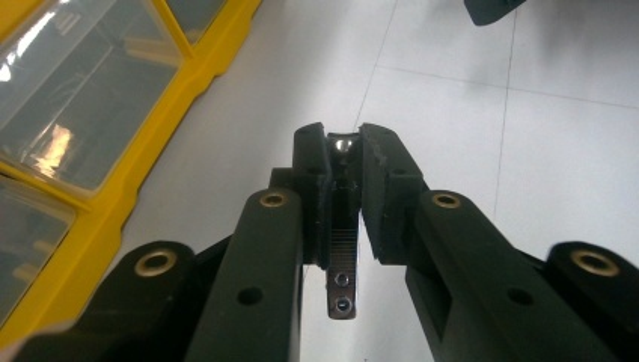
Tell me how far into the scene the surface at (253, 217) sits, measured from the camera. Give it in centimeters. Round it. 7
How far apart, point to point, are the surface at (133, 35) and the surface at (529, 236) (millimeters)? 247
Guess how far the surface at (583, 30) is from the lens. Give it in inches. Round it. 9
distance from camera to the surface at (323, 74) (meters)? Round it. 0.24
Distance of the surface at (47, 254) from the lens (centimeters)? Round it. 17
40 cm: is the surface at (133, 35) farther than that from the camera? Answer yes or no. No
